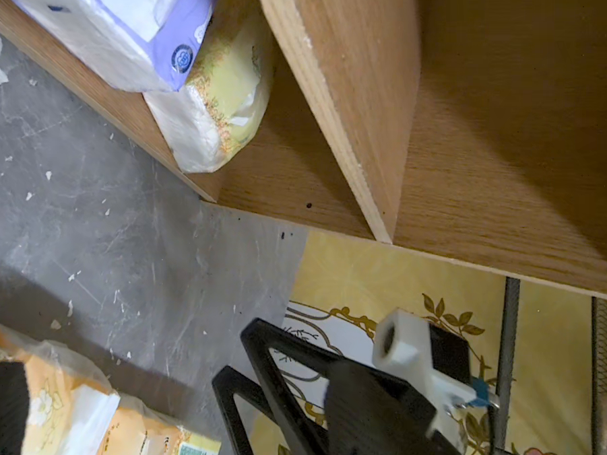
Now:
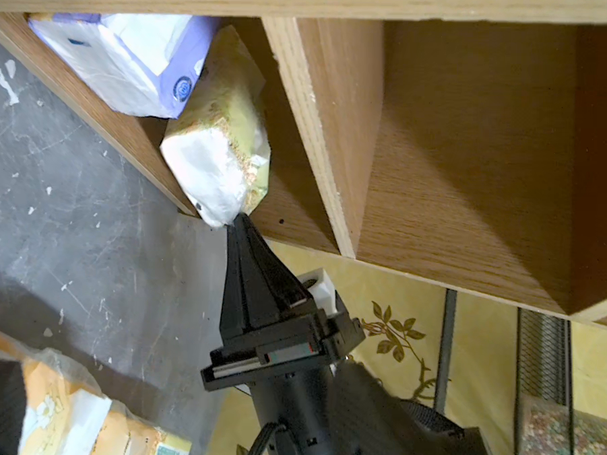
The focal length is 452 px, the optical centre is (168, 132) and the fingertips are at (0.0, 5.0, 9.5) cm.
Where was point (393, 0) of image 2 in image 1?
out of view
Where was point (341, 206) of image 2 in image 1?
[366, 181]
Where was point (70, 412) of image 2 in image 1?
[71, 409]
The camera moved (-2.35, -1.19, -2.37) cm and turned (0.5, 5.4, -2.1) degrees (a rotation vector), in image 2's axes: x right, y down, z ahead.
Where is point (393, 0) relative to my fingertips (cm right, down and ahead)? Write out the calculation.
Match in image 1: out of view, so can't triangulate
Depth ≈ 11.4 cm
Right of the camera ≈ 5.7 cm
Down from the camera ≈ -3.1 cm
Offset = (right, down, depth) - fingertips = (5.7, -3.1, 11.4) - (0.0, 5.0, 9.5) = (5.7, -8.1, 1.9) cm
Between the fingers? no
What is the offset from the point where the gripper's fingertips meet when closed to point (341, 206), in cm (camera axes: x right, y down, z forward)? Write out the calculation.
Match in image 1: (366, 181)
Lens distortion: small
Corrected for the turn = (366, 181) rotated by (-0.5, -5.4, 2.1) degrees = (315, 189)
Shift in x = 315 - 341 = -26 px
Pixels from centre = 315 - 168 = 147 px
Depth = (focal length · move right - pixels from centre · move ahead) / shift = (452 · (-2.35) - 147 · (-2.37)) / (-26) = (-1062.2 - (-348.39)) / (-26) = -713.81 / (-26) = 27.5 cm
Right of the camera ≈ 10.5 cm
Down from the camera ≈ 4.2 cm
Offset = (right, down, depth) - fingertips = (10.5, 4.2, 27.5) - (0.0, 5.0, 9.5) = (10.5, -0.8, 18.0) cm
Between the fingers? no
